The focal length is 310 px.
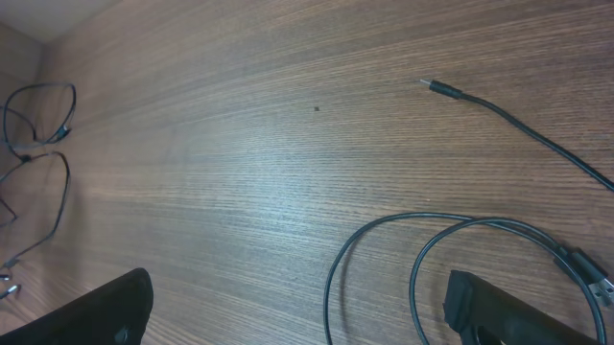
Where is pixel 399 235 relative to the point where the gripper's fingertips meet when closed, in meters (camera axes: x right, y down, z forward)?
(0.069, 0.011, 0.130)

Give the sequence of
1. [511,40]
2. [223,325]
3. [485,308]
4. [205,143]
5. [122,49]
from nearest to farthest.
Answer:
1. [485,308]
2. [511,40]
3. [223,325]
4. [205,143]
5. [122,49]

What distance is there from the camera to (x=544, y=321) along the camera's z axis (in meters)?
0.063

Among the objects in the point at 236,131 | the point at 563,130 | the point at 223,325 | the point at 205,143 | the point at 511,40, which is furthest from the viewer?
the point at 205,143

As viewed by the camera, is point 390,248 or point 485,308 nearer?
point 485,308

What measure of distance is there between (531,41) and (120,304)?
26.9cm

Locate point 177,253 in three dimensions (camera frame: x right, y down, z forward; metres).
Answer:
(-0.139, 0.091, 0.342)

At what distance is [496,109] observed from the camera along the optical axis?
8.20 inches

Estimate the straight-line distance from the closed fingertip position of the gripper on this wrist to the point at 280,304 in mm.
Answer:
185

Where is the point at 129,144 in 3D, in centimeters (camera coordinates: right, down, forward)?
(-25.4, -4.0, 45.2)

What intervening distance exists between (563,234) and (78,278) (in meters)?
0.552

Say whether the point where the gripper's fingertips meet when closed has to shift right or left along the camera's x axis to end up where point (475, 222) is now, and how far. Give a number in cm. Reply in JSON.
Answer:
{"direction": "right", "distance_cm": 10.4}

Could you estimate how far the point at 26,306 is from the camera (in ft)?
1.648

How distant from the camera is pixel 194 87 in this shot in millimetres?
400

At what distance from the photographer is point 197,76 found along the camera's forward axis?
1.324 feet

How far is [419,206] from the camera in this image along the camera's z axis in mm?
222

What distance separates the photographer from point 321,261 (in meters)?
0.251

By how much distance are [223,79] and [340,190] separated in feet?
0.700

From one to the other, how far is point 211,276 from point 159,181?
0.499 feet

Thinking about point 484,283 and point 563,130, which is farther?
point 563,130

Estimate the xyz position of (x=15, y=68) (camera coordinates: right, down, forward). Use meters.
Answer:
(-0.700, -0.251, 0.750)

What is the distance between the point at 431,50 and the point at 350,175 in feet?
0.388

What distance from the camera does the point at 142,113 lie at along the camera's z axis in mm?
453

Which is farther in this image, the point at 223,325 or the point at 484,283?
the point at 223,325

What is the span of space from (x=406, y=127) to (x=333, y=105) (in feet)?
0.233

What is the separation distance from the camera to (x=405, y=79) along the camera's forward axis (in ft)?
0.822

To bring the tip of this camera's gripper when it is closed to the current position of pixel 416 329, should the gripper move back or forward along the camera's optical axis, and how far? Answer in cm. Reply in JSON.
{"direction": "forward", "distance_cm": 10.6}
